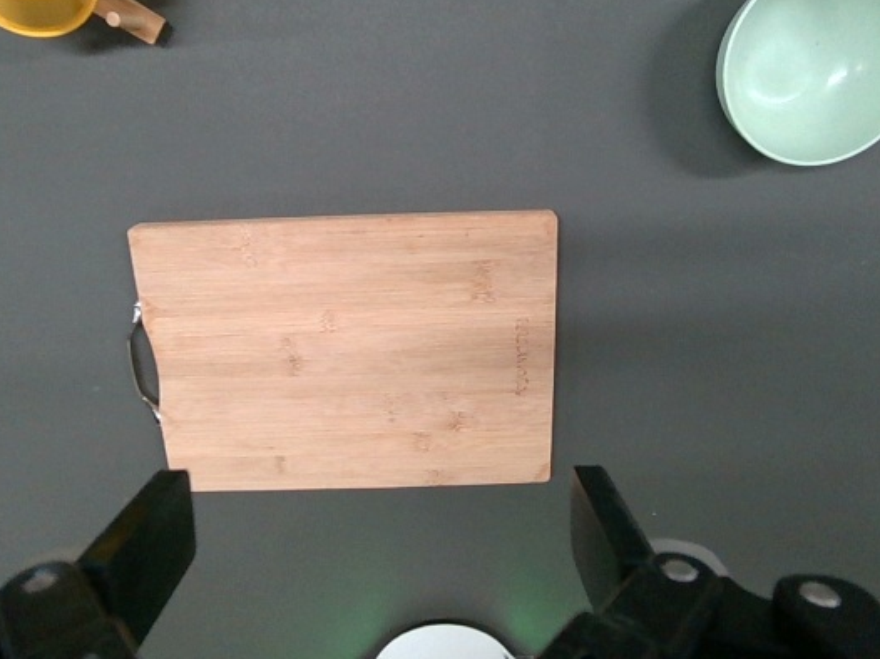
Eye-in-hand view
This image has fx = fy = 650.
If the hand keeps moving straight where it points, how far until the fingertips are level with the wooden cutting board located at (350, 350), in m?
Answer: 0.358 meters
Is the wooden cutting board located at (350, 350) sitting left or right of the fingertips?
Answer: left
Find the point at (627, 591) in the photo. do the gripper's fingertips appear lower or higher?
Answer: higher
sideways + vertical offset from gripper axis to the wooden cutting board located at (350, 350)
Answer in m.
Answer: 0.050 meters left; 0.038 meters down
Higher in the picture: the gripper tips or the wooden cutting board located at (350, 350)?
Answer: the wooden cutting board located at (350, 350)
